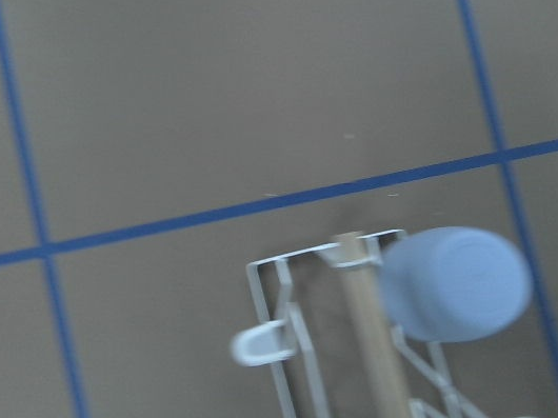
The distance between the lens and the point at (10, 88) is 0.434 m.
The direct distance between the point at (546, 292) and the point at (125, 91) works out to 0.402 m.
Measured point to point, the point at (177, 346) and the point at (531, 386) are 0.301 m apart.
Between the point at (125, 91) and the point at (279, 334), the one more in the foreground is the point at (279, 334).
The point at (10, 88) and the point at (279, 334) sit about 0.340 m from each other.
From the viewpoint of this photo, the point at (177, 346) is 0.420 m away.
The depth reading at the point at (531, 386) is 0.407 m.
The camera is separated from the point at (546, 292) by 0.410 m.
